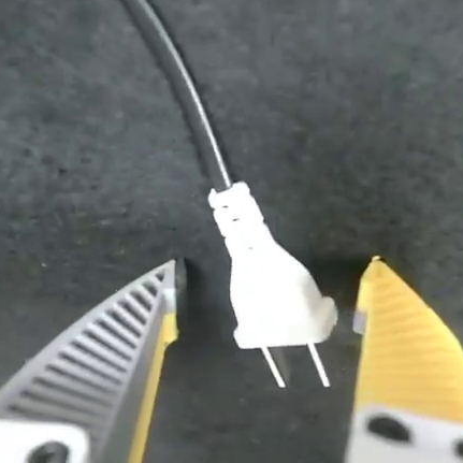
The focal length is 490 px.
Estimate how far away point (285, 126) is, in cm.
10.2
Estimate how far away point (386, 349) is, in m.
0.090
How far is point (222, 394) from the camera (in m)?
0.145
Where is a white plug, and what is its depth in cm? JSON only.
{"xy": [280, 307], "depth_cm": 12.4}
